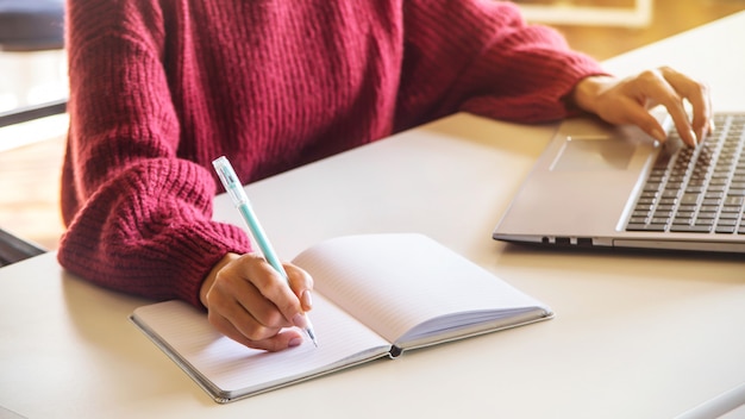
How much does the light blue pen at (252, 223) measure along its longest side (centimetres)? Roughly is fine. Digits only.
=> 14
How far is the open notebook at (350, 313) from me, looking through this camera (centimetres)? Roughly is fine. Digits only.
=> 108
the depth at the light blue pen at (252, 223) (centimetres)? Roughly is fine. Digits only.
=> 104
